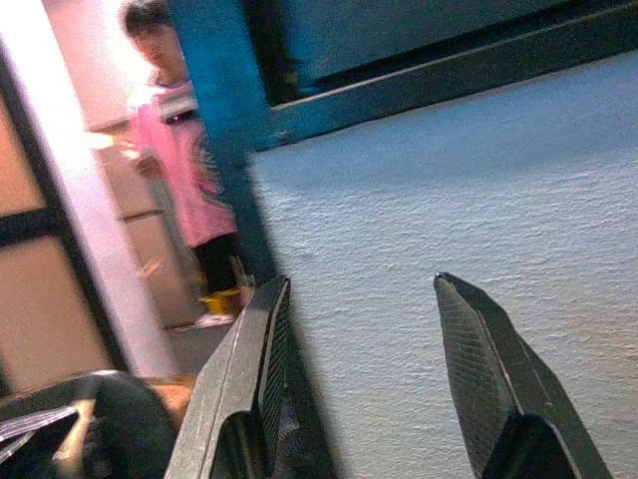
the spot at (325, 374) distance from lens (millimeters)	299
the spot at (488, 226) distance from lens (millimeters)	246
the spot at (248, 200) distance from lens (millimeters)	275
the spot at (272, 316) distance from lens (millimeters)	85
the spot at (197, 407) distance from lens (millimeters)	70
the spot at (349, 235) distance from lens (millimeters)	266
